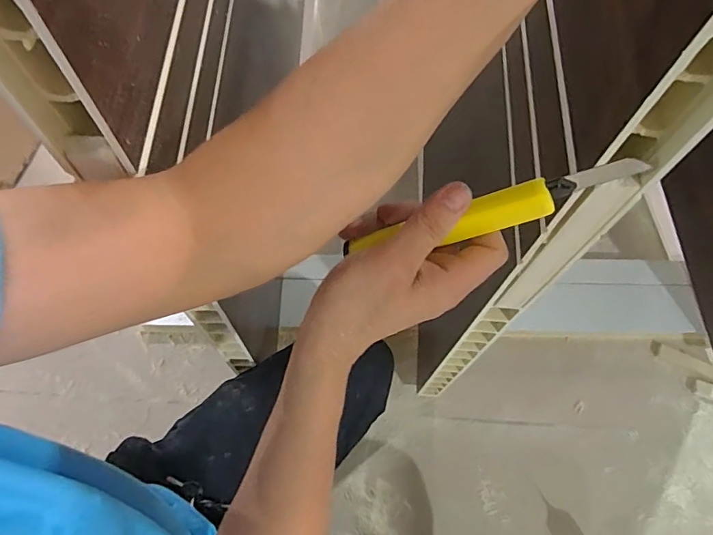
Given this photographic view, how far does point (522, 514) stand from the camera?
0.804 meters

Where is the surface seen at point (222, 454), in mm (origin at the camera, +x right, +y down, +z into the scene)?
(-152, 212, 535)

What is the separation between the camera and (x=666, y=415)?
88.2 cm

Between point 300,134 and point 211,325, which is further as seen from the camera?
point 211,325

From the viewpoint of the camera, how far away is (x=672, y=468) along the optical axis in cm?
83.9

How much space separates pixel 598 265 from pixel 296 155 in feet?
3.073

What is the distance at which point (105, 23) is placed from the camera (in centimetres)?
23.0

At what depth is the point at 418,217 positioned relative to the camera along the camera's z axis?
287 millimetres

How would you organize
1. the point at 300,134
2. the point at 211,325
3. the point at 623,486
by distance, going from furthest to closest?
the point at 623,486 > the point at 211,325 > the point at 300,134

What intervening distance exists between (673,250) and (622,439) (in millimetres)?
451

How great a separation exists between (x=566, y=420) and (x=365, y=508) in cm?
40.5

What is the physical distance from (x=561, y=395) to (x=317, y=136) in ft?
2.804

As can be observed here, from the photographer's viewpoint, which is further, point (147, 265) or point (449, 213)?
point (449, 213)

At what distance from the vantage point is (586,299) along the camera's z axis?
3.171 ft

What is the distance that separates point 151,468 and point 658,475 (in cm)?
83.1

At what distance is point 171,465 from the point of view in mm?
529

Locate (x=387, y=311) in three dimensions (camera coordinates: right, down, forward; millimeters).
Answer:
(19, 26, 284)

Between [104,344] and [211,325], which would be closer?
[211,325]

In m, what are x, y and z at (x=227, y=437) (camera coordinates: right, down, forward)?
(-0.148, 0.195, 0.541)

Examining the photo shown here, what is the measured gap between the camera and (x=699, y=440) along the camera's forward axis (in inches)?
33.97

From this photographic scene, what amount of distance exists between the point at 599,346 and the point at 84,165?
3.137ft

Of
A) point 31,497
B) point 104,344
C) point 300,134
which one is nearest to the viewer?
point 300,134

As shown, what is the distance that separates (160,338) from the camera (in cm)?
93.5
